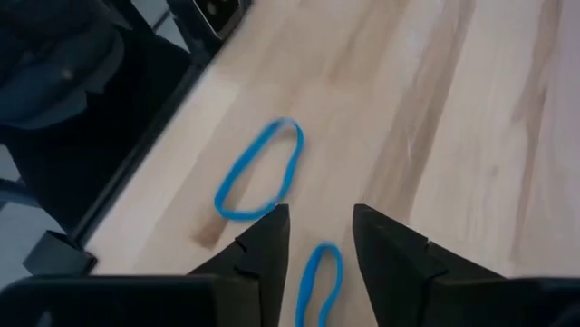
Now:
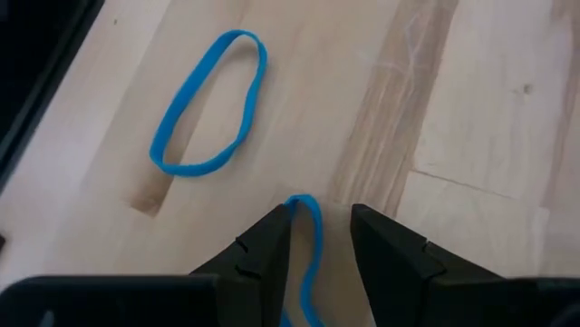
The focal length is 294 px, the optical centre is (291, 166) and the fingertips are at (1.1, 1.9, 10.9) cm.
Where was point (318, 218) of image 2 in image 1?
[339, 261]
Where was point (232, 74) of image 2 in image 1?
[278, 148]
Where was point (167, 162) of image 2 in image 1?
[225, 208]
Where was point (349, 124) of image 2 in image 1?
[362, 191]
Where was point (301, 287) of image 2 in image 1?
[320, 312]
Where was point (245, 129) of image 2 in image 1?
[284, 186]
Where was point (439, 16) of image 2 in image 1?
[429, 118]
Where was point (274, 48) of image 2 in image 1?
[309, 132]
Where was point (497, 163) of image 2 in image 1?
[473, 224]
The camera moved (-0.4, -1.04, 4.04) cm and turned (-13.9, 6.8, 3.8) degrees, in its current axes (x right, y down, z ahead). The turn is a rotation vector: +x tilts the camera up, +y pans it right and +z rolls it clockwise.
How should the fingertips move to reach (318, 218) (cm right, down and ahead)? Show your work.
Same point in image 1: (339, 261)
Lens distortion: small
Corrected for the turn = (339, 261) rotated by (13.9, -6.8, -3.8) degrees = (306, 184)
Disparity in y = 184 - 218 = -34 px
Pixels from centre = 184 - 166 = 18 px
Depth = (focal length * move down - pixels from centre * move ahead) / disparity = (294 * (-1.04) - 18 * 4.04) / (-34) = (-305.76 - 72.72) / (-34) = -378.48 / (-34) = 11.1 cm
Right of the camera = (x - centre x) * depth / focal length = (318 - 291) * 11.1 / 294 = 1.0 cm
Down from the camera = (y - centre y) * depth / focal length = (218 - 166) * 11.1 / 294 = 2.0 cm
Offset = (right, down, depth) - fingertips = (1.0, 2.0, 11.1) - (1.1, 1.9, 10.9) = (-0.1, 0.1, 0.2) cm
Is that point where the fingertips would close? yes
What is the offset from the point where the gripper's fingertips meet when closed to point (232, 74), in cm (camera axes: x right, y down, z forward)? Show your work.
Same point in image 1: (278, 148)
Lens distortion: small
Corrected for the turn = (278, 148) rotated by (13.9, -6.8, -3.8) degrees = (237, 75)
Disparity in x = 237 - 232 = 5 px, too small to triangulate
Estimated depth ~ 12.0 cm
Right of the camera = (x - centre x) * depth / focal length = (232 - 291) * 12.0 / 294 = -2.4 cm
Down from the camera = (y - centre y) * depth / focal length = (74 - 166) * 12.0 / 294 = -3.8 cm
Offset = (right, down, depth) - fingertips = (-2.4, -3.8, 12.0) - (1.1, 1.9, 10.9) = (-3.5, -5.7, 1.1) cm
Is that point where the fingertips would close? no
